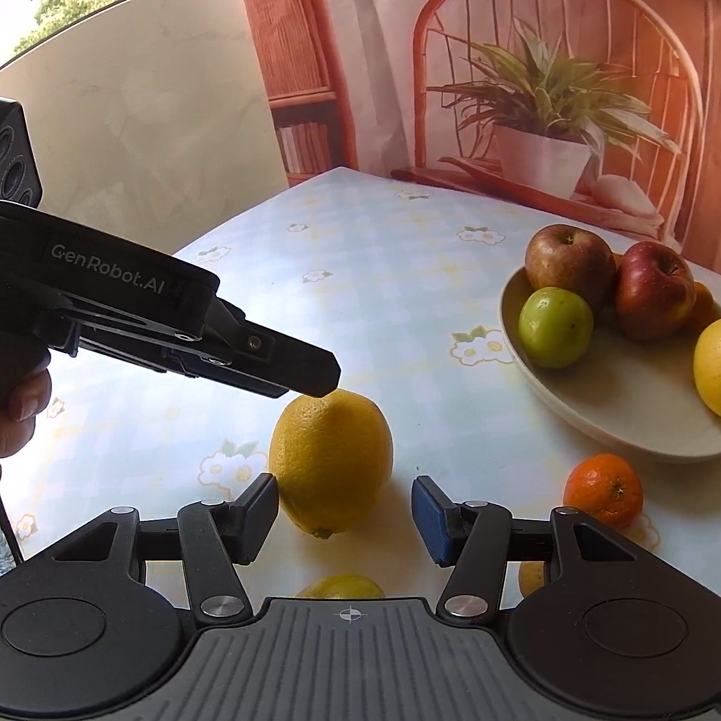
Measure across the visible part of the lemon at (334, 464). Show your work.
Actual size: about 4.7 cm
Edge pixels: (310, 397), (355, 523)
Apparent size = sqrt((355 - 310)^2 + (523 - 397)^2) = 134 px
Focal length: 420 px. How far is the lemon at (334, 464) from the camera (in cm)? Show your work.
Distance from the camera = focal length * actual size / apparent size = 420 * 4.7 / 134 = 14.7 cm
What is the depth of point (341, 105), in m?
0.575
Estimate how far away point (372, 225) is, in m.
0.405
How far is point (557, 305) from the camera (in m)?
0.206
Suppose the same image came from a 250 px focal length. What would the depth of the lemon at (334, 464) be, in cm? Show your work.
Distance from the camera = focal length * actual size / apparent size = 250 * 4.7 / 134 = 8.8 cm
